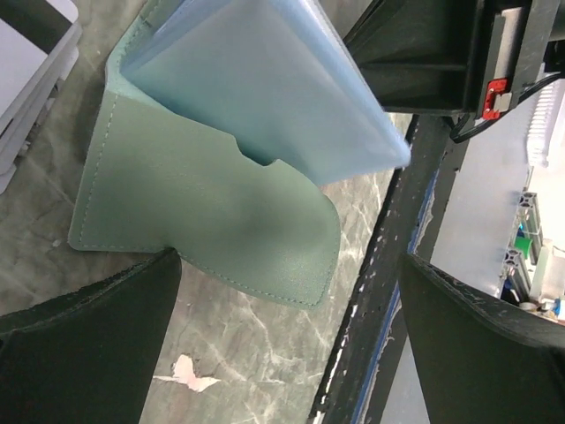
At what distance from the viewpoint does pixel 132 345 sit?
0.365 feet

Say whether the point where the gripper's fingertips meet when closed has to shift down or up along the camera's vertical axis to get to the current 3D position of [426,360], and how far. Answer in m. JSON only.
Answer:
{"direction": "down", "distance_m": 0.026}

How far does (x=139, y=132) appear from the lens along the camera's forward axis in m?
0.129

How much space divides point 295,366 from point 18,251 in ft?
0.582

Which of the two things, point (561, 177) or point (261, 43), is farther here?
point (561, 177)

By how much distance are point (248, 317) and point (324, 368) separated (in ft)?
0.332

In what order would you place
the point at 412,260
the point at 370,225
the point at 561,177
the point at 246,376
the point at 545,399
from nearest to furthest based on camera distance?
1. the point at 545,399
2. the point at 412,260
3. the point at 246,376
4. the point at 370,225
5. the point at 561,177

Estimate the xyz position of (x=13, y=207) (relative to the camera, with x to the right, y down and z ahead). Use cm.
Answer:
(-8.4, -0.2, 12.3)

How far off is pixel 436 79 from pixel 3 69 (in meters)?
0.170

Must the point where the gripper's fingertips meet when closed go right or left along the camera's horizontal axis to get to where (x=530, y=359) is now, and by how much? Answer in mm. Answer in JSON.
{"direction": "right", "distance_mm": 39}

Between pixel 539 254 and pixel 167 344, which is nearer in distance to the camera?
pixel 167 344

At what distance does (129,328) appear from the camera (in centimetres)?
10.9

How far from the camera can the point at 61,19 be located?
0.382 ft

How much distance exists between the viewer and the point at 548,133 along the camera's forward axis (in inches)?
25.40

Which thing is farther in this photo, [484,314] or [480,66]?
[480,66]

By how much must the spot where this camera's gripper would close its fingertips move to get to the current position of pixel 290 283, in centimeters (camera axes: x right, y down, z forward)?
(0.2, 1.2, 1.1)

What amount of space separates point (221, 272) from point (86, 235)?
5.1cm

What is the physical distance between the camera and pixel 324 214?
169 mm

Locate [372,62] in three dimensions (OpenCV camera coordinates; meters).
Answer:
(0.043, -0.072, 0.182)

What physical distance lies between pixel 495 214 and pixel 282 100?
0.571 metres

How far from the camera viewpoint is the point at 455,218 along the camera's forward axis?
429 millimetres

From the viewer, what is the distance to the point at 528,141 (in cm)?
66.8

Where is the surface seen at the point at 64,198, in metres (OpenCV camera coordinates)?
(-0.074, -0.005, 0.133)

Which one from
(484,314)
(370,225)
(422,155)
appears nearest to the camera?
(484,314)

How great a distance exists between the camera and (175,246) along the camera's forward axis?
14.8 centimetres

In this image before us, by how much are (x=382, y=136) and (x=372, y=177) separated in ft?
0.473

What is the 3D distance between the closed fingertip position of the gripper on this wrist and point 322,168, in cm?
4.1
